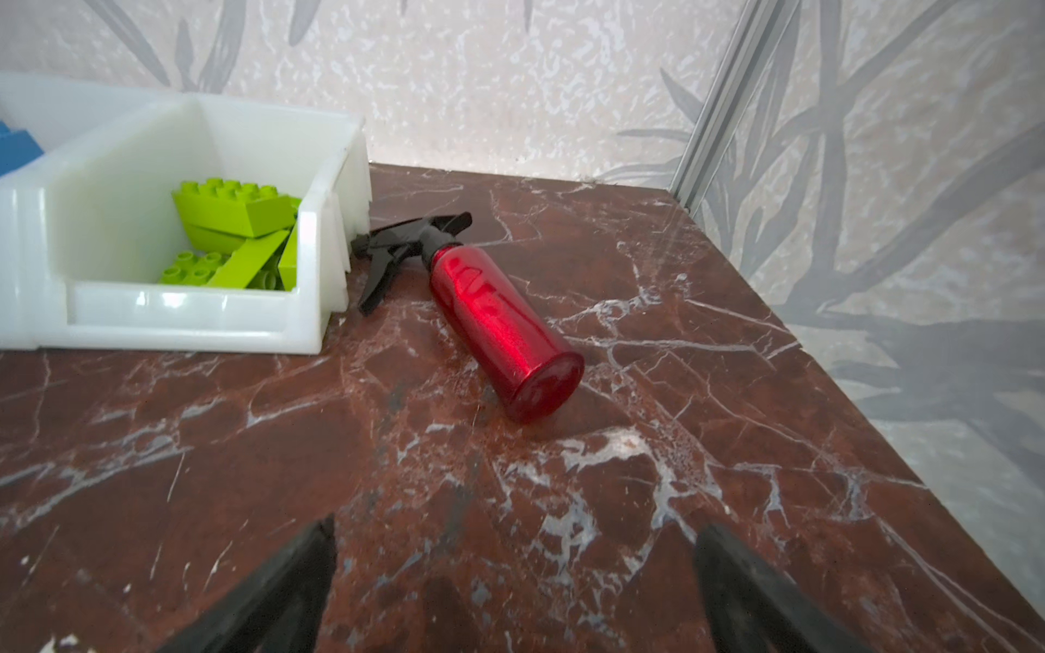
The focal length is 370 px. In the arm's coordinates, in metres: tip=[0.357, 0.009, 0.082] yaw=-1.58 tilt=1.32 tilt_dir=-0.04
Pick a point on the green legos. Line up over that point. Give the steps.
Green legos: at (237, 208)
Spot straight below the gripper: (482, 620)
Gap right in the picture ≈ -0.157 m
Gap up in the picture ≈ 0.173 m
Picture right, in the arm's axes = (cos(yaw), sin(yaw)) = (cos(-1.58), sin(-1.58)) = (-0.009, -1.000)
Picture up, in the arm's axes = (-sin(yaw), cos(yaw)) = (1.000, -0.009)
Move = gap right · picture right + gap up · picture up = -0.157 · (-0.009, -1.000) + 0.173 · (1.000, -0.009) = (0.174, 0.155) m
New position = tip + move = (0.357, 0.009) + (0.174, 0.155) = (0.531, 0.164) m
Distance to move = √(0.174² + 0.155²) = 0.233 m
Lined up to begin with (within 0.02 m)? 0.233 ≥ 0.02, so no
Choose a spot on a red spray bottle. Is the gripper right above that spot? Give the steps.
Red spray bottle: at (497, 322)
Spot straight below the gripper: (482, 620)
Gap right in the picture ≈ 0.000 m
Gap up in the picture ≈ 0.110 m
Picture right, in the arm's axes = (cos(yaw), sin(yaw)) = (cos(-1.58), sin(-1.58)) = (-0.009, -1.000)
Picture up, in the arm's axes = (-sin(yaw), cos(yaw)) = (1.000, -0.009)
Move = gap right · picture right + gap up · picture up = 0.000 · (-0.009, -1.000) + 0.110 · (1.000, -0.009) = (0.110, -0.001) m
New position = tip + move = (0.357, 0.009) + (0.110, -0.001) = (0.467, 0.008) m
Distance to move = √(0.110² + (-0.001)²) = 0.110 m
Lined up (within 0.02 m)? 0.110 ≥ 0.02, so no
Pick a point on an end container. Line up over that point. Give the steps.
End container: at (181, 322)
Spot straight below the gripper: (482, 620)
Gap right in the picture ≈ -0.151 m
Gap up in the picture ≈ 0.098 m
Picture right, in the arm's axes = (cos(yaw), sin(yaw)) = (cos(-1.58), sin(-1.58)) = (-0.009, -1.000)
Picture up, in the arm's axes = (-sin(yaw), cos(yaw)) = (1.000, -0.009)
Move = gap right · picture right + gap up · picture up = -0.151 · (-0.009, -1.000) + 0.098 · (1.000, -0.009) = (0.099, 0.150) m
New position = tip + move = (0.357, 0.009) + (0.099, 0.150) = (0.456, 0.159) m
Distance to move = √(0.099² + 0.150²) = 0.180 m
Lined up to begin with (within 0.02 m)? 0.180 ≥ 0.02, so no
